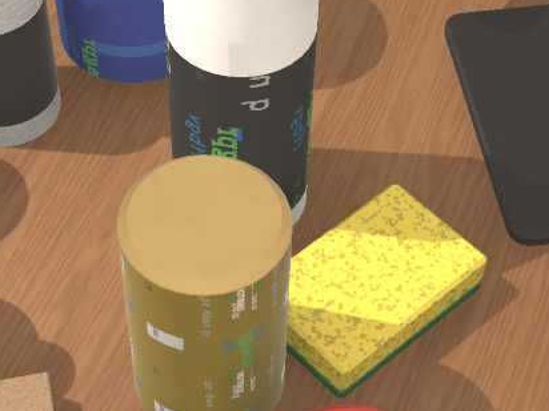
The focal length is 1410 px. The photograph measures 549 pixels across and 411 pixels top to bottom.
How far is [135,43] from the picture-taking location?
70.1 cm

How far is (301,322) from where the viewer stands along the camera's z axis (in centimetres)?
61.4

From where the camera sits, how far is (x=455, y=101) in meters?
0.728

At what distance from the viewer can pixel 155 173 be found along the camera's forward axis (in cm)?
53.8

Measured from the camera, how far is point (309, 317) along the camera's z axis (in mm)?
616

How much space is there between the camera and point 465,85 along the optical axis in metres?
0.726

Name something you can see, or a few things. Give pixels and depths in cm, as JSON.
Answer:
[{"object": "can", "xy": [207, 294], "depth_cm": 51.0}, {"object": "phone", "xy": [548, 125], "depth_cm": 70.9}]

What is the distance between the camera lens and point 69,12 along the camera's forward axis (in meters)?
0.701

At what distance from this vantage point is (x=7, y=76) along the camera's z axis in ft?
2.183
